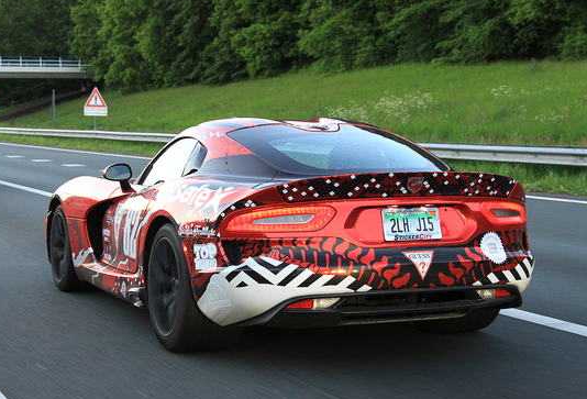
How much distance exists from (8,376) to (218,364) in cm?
107

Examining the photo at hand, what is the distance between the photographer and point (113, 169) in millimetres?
5792

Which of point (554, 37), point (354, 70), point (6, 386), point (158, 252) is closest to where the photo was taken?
point (6, 386)

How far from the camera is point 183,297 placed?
4.55 m

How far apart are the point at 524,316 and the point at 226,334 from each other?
215cm

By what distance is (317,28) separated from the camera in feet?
203

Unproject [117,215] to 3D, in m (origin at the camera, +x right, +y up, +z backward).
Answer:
(-1.19, -0.11, -5.76)

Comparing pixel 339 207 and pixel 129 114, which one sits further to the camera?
pixel 129 114

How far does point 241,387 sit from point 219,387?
0.35ft

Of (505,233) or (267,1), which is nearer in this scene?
(505,233)

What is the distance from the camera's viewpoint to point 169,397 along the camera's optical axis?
3.97 meters

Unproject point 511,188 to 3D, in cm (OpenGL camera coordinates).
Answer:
(120, 6, -471)

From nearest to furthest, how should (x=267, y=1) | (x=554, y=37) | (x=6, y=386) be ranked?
(x=6, y=386)
(x=554, y=37)
(x=267, y=1)

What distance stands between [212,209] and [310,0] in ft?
200

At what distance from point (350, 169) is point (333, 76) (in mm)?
53842

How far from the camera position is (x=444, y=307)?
4.38 m

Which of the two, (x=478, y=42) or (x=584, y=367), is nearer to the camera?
(x=584, y=367)

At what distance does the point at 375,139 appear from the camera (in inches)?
212

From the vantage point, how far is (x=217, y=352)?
187 inches

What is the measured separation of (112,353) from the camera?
15.7ft

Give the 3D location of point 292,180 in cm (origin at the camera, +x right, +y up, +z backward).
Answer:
(0, 10, -434)

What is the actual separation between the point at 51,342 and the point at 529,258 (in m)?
2.81

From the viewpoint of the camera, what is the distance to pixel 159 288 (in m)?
4.92
